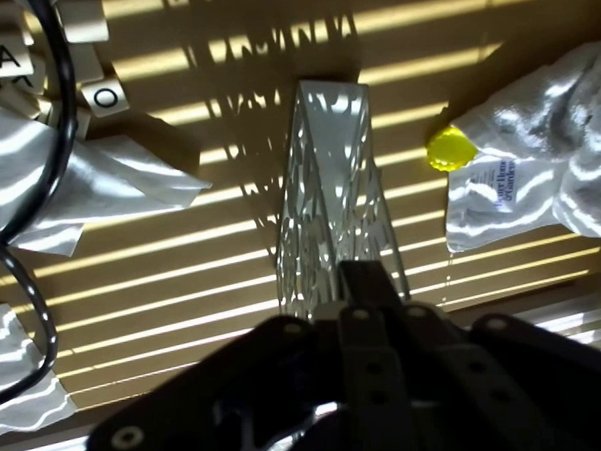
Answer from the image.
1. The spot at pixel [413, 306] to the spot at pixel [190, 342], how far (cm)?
31.6 cm
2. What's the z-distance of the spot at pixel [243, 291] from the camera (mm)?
384 mm
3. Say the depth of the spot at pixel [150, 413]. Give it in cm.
9.0 cm
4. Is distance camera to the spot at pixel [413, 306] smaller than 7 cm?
no
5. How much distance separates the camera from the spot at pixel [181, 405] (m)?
0.092 m
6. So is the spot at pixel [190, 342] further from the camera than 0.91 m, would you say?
no
